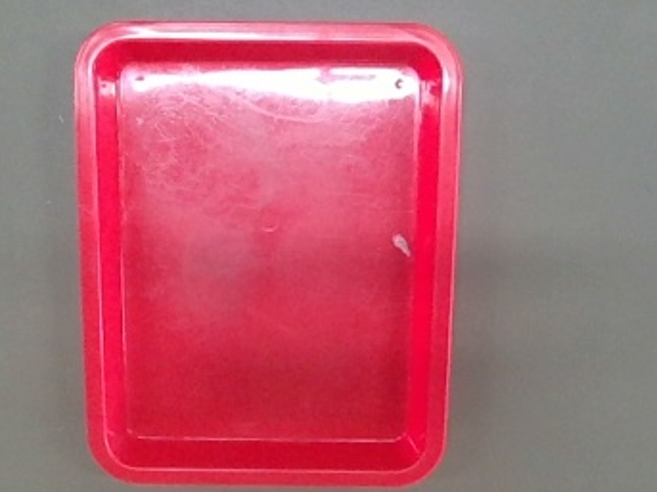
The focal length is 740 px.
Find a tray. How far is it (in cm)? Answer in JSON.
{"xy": [267, 165], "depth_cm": 54.2}
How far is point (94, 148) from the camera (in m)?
0.514
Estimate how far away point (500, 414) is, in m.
0.572
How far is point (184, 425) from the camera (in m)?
0.574
